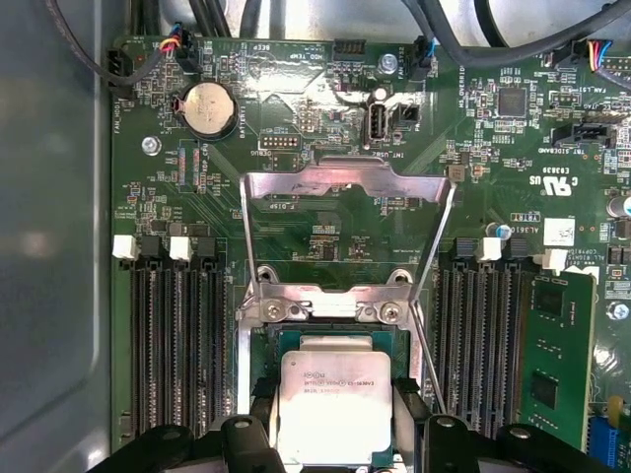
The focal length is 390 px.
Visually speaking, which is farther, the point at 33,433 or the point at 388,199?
the point at 388,199

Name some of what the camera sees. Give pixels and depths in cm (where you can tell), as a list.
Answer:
- cpu cover [347, 180]
- round coin battery [208, 107]: 15.1 cm

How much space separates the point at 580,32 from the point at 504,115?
3.9 centimetres

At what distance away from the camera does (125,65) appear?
0.487 ft

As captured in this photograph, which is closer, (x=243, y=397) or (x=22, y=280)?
(x=22, y=280)

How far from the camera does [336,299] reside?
154 mm

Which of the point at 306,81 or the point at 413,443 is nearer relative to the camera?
the point at 413,443

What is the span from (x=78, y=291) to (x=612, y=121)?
219mm

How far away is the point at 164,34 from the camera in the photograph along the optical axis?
17.2 cm

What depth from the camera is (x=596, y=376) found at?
0.165 meters

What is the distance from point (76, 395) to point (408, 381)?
123 mm

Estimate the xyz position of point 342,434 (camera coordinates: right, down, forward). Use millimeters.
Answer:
(11, 75, 150)

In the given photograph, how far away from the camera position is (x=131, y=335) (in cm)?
15.8

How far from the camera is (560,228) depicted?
16.2cm

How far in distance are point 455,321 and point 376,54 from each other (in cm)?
11.3

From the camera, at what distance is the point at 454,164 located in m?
0.160

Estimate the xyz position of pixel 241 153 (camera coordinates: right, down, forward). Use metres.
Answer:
(-0.029, -0.035, 0.158)

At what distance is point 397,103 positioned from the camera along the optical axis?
0.158 meters
